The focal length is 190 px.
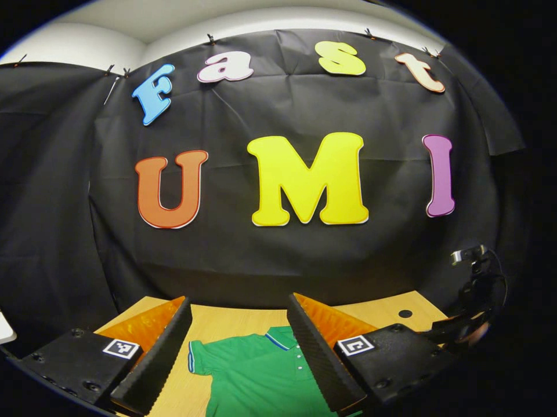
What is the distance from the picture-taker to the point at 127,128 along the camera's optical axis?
49.6 cm

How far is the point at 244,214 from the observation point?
53.2 cm

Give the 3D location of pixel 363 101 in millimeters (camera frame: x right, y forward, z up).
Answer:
(303, 475, 405)

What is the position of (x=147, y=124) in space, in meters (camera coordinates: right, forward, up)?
(-0.486, 0.502, 0.374)

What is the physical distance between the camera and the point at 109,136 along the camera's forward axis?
1.577ft

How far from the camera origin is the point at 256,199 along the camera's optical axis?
0.53m

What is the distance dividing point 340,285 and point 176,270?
0.56 m

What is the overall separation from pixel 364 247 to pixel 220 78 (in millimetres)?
822

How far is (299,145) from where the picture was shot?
20.03 inches

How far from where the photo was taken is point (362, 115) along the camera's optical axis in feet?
1.58

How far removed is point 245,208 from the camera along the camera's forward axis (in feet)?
1.74

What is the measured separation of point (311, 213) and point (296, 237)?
0.09m

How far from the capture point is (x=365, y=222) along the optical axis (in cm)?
51.8

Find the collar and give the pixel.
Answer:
[277,335]

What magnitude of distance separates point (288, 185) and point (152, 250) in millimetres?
525
